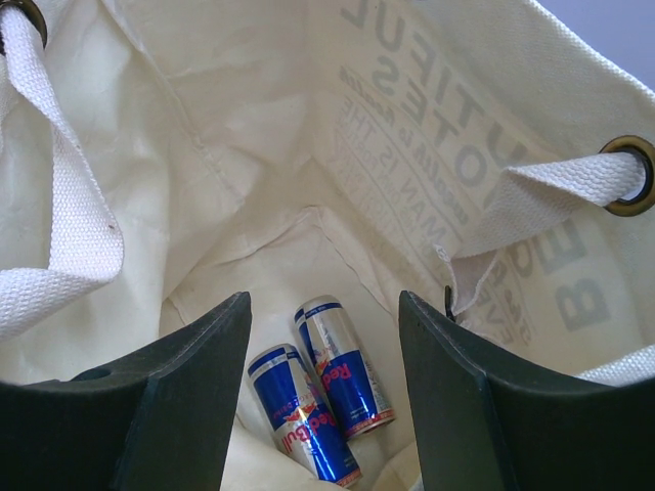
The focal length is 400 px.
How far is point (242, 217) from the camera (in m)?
0.424
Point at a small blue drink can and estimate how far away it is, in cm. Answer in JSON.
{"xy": [308, 435], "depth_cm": 34.4}
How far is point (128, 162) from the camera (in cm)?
27.5
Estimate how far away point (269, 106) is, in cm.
35.0
